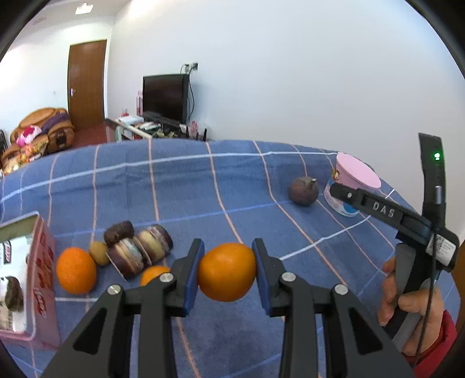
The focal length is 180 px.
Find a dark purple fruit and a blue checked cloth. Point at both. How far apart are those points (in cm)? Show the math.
Dark purple fruit: at (303, 191), depth ~ 26.1 cm
Blue checked cloth: at (203, 186), depth ~ 25.4 cm
Gap across the image ~ 15.3 cm
Depth gap = 26.1 - 25.4 = 0.7 cm
Distance = sqrt(gap across the image**2 + depth gap**2) = sqrt(15.3**2 + 0.7**2) = 15.3 cm
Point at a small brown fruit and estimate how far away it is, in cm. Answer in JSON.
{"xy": [99, 252], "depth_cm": 13.7}
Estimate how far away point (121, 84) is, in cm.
214.2
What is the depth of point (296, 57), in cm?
74.4
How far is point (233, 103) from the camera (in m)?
1.155
